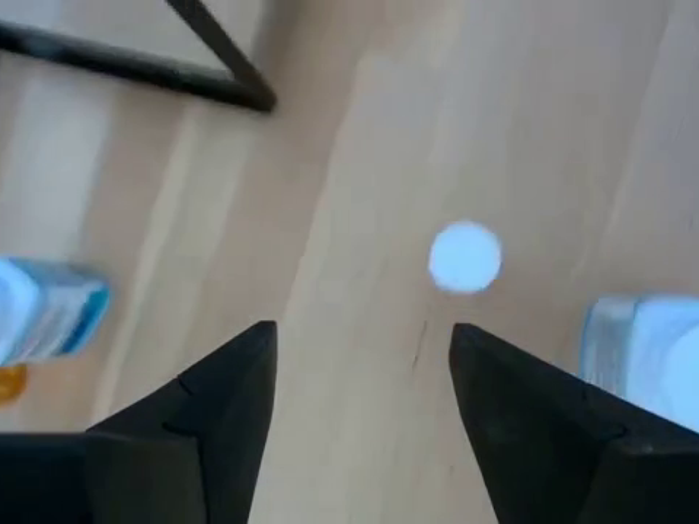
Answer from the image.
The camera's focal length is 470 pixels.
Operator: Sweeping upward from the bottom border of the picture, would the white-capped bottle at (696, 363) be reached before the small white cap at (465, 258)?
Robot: Yes
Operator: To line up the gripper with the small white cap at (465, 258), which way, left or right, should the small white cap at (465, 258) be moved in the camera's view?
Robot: Left
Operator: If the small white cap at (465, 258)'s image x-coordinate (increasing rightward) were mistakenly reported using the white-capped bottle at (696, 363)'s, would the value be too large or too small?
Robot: Too large
